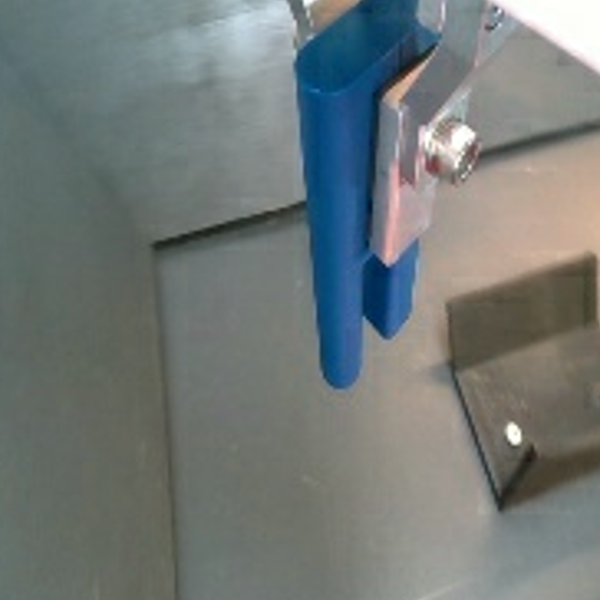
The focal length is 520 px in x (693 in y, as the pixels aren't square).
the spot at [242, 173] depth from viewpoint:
429 mm
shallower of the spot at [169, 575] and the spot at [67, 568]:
the spot at [67, 568]
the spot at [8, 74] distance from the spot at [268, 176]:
196 mm
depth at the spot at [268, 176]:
432 mm
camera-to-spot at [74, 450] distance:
304 mm
